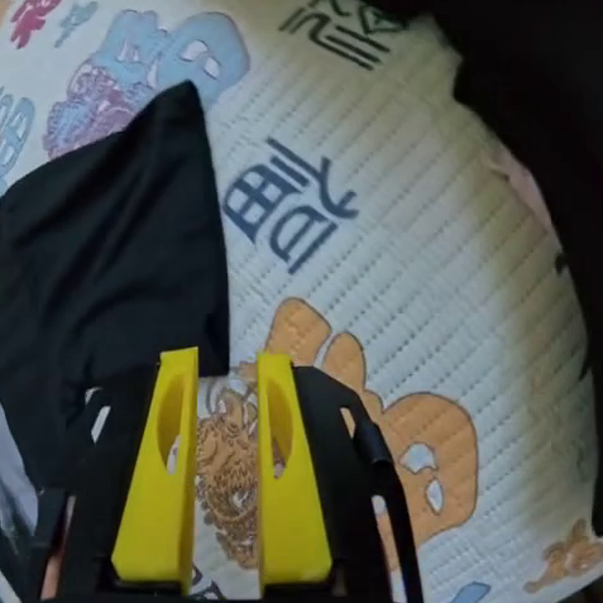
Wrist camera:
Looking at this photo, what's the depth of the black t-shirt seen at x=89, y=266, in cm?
about 25 centimetres

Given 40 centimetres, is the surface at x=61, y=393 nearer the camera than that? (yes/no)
yes

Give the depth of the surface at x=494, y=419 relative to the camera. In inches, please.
about 7 inches

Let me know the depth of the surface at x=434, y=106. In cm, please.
about 19 centimetres

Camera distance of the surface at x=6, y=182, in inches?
about 11 inches

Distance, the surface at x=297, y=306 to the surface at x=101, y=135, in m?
about 0.21 metres

